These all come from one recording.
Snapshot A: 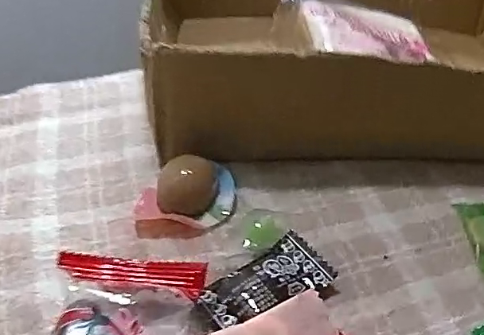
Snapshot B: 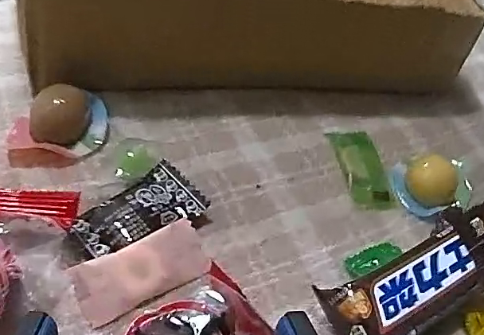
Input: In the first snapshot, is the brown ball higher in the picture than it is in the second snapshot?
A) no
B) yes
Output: A
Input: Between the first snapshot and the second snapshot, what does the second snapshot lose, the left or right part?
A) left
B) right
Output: A
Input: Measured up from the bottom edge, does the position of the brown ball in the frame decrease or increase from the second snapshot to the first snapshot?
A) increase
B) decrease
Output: B
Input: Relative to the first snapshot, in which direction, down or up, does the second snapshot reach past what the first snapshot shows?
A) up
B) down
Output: B
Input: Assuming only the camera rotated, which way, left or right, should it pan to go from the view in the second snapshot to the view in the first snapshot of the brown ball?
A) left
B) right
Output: A
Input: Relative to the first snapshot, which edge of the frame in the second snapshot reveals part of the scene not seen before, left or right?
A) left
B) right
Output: B
